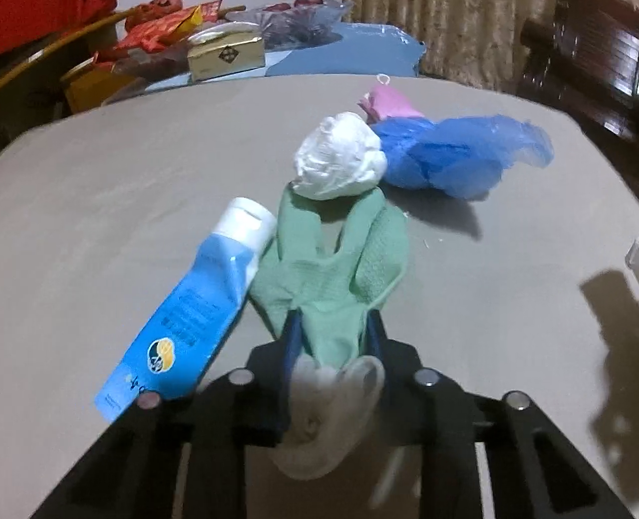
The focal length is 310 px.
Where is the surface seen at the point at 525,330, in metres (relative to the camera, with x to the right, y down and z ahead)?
(0.105, 0.038, 0.129)

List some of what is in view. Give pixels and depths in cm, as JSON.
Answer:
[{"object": "table", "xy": [82, 199], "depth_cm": 22.5}, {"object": "green glove", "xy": [332, 294], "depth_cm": 14.0}]

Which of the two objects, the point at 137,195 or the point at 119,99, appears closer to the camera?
the point at 137,195

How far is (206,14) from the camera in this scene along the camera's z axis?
1.511 ft

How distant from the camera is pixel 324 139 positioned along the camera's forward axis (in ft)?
0.484

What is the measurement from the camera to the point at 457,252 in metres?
0.163

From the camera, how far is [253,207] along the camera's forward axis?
14.6 cm

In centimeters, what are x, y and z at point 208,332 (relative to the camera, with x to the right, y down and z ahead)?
(-5.1, 3.3, 13.1)

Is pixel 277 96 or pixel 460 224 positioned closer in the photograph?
pixel 460 224

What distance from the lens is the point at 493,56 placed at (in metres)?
1.406

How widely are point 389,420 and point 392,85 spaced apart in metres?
0.356

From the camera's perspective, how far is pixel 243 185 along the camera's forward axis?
0.695 feet

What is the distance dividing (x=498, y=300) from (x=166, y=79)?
22.54 inches

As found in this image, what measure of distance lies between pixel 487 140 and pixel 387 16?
2.303 m

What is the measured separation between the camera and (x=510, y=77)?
1.428 meters

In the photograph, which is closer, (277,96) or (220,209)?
(220,209)

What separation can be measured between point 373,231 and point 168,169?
0.621ft

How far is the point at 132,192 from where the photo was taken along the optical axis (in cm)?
22.1
